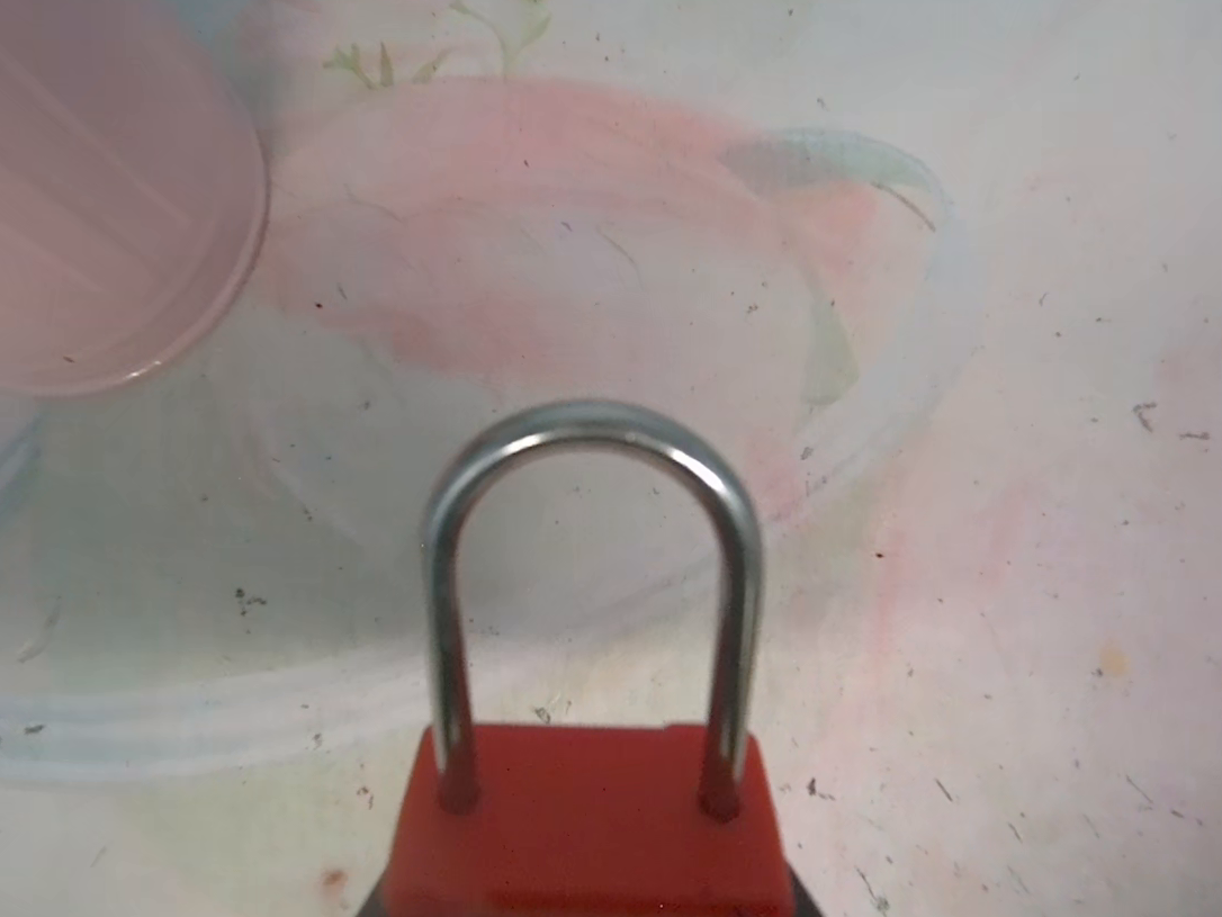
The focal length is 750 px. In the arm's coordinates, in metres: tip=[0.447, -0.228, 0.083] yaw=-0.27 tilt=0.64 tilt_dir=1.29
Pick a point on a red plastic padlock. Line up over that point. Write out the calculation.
Red plastic padlock: at (590, 904)
Going straight down, the gripper lands at: (572, 893)
Offset right in the picture ~ 0.001 m
Offset up in the picture ~ 0.008 m
Picture right, in the arm's axes = (cos(yaw), sin(yaw)) = (cos(-0.27), sin(-0.27)) = (0.964, -0.267)
Picture up, in the arm's axes = (-sin(yaw), cos(yaw)) = (0.267, 0.964)
Move = offset right * picture right + offset up * picture up = 0.001 * (0.964, -0.267) + 0.008 * (0.267, 0.964) = (0.003, 0.007) m
Target = tip + move = (0.447, -0.228) + (0.003, 0.007) = (0.450, -0.221) m
Distance to move = sqrt(0.003**2 + 0.007**2) = 0.008 m
Already lined up (within 0.02 m)? 0.008 < 0.02, so yes
